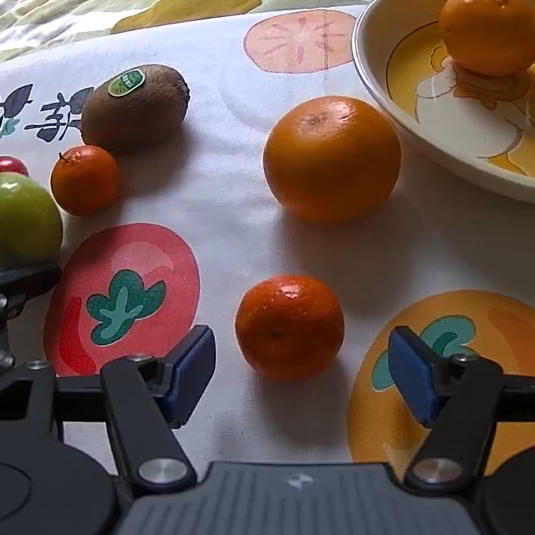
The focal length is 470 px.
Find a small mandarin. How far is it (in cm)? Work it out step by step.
Position in the image: (290, 327)
Edges: (240, 349), (340, 306)
Size in pixels = sqrt((340 - 240)^2 + (349 - 306)^2) = 109 px
Physical size: about 3.4 cm
Distance = focal length * physical size / size in pixels = 470 * 3.4 / 109 = 14.7 cm
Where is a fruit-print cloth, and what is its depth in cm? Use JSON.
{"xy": [512, 247], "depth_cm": 19.3}
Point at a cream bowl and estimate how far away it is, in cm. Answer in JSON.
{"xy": [499, 172], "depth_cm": 17.3}
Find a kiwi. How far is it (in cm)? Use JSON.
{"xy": [136, 106], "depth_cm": 22.6}
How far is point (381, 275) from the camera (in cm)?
19.3
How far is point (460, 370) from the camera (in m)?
0.093
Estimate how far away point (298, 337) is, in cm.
13.6
